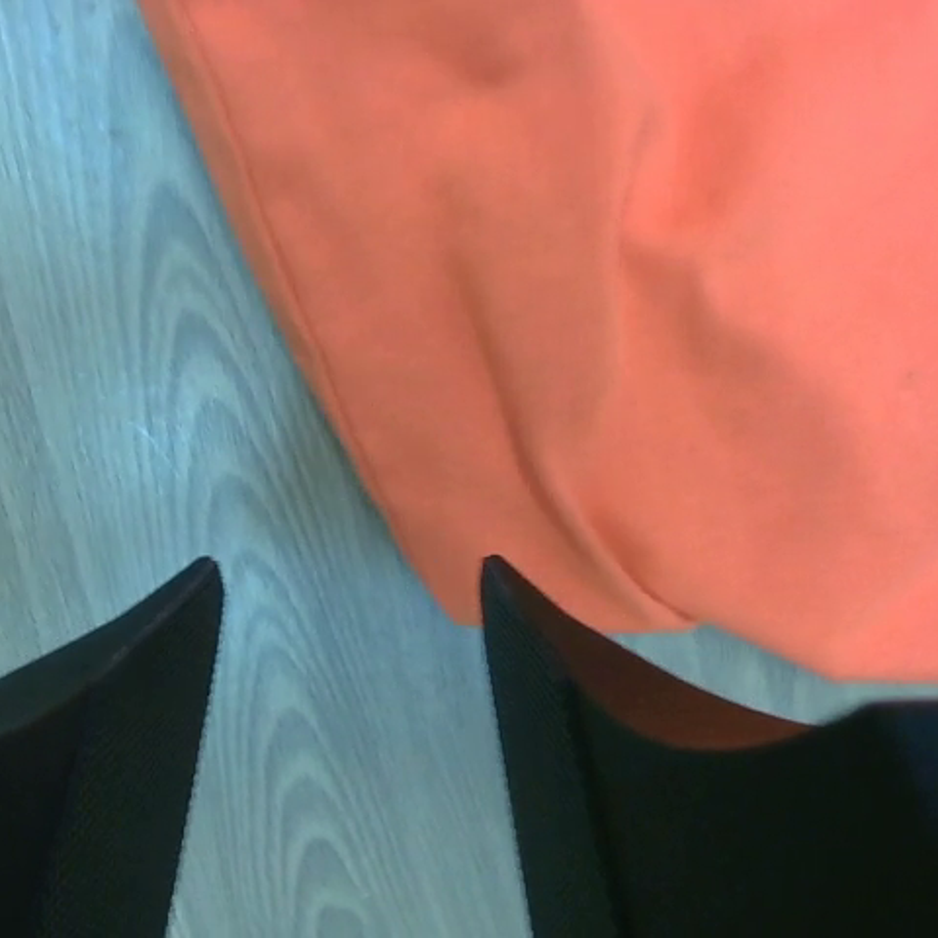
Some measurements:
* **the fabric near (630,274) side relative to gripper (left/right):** right
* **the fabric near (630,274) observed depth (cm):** 18.3
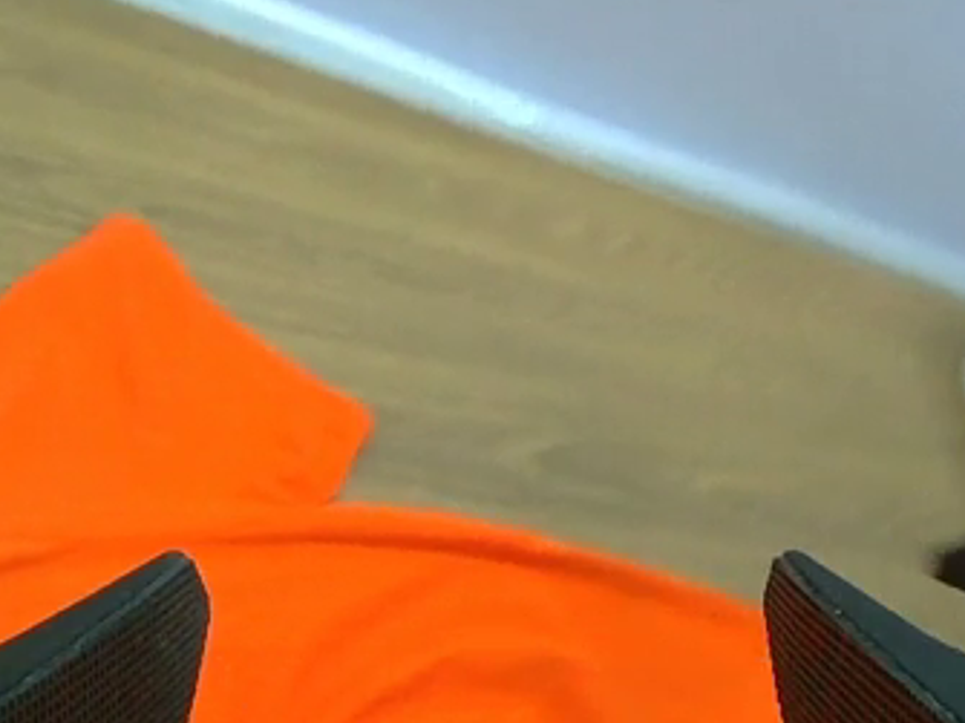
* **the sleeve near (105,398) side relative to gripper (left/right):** left
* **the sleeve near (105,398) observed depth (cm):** 45.2
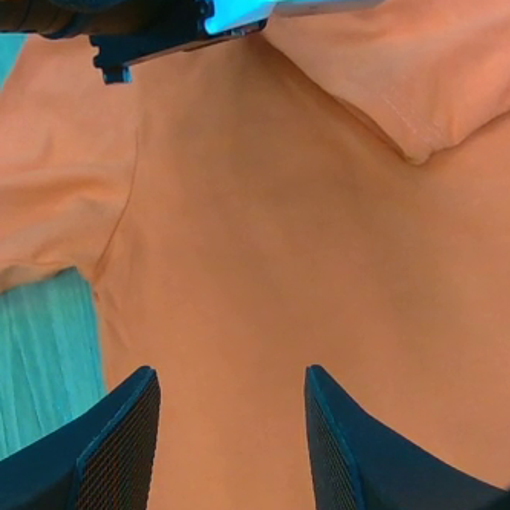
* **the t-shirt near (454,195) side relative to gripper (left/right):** right
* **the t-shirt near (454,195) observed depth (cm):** 29.6
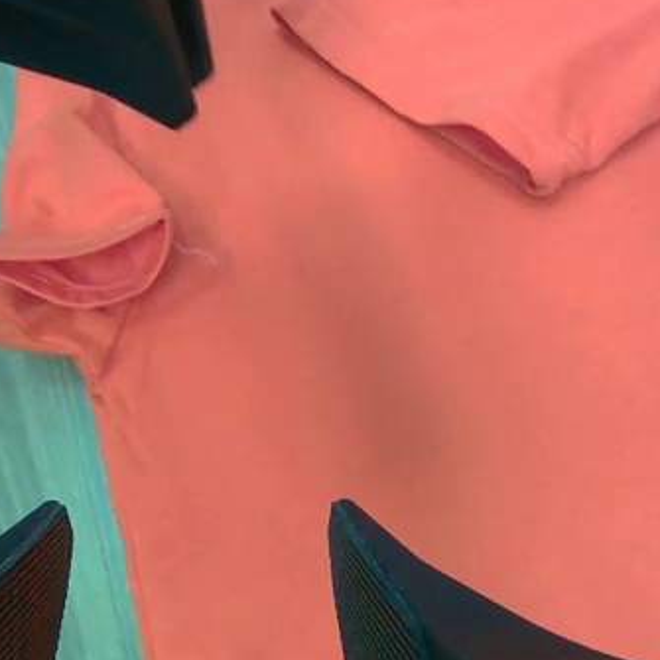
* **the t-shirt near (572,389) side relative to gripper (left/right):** right
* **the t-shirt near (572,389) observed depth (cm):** 27.3
